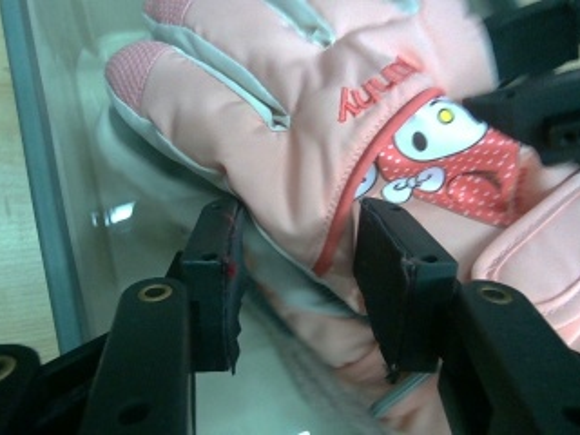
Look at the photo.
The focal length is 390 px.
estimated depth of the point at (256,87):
10 cm.
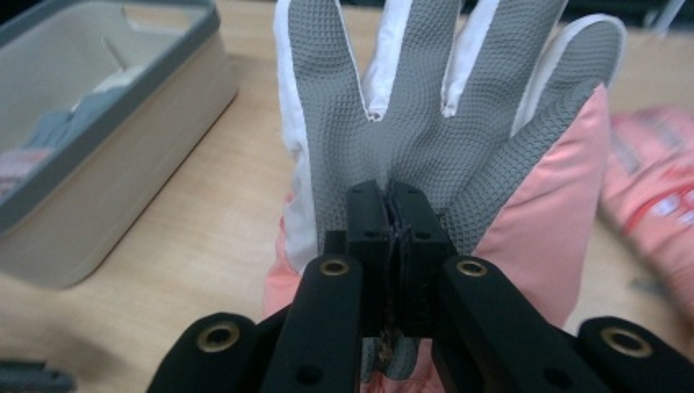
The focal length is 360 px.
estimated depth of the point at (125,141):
25 cm.
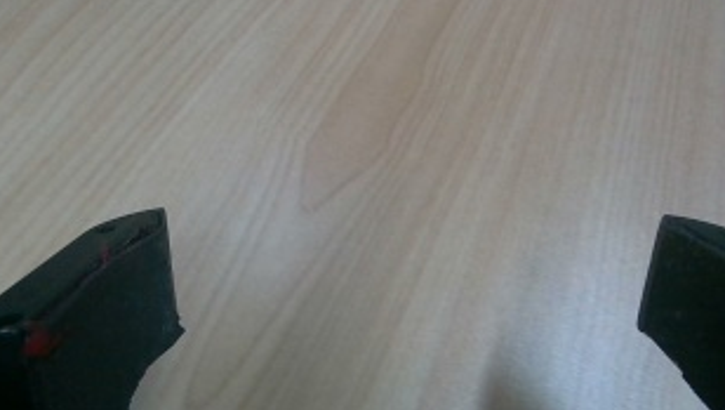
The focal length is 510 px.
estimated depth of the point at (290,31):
19 cm.
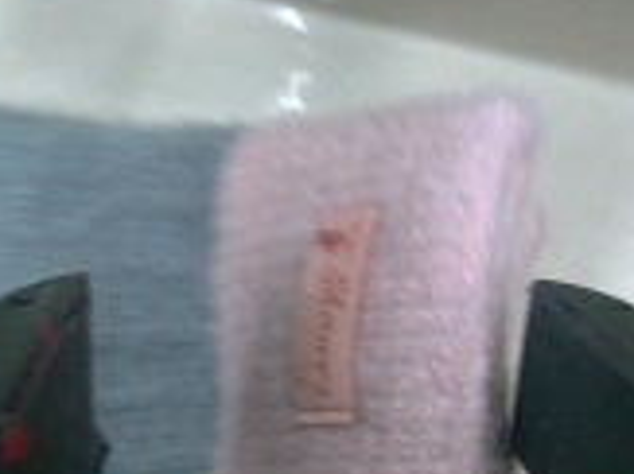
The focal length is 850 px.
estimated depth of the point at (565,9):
16 cm.
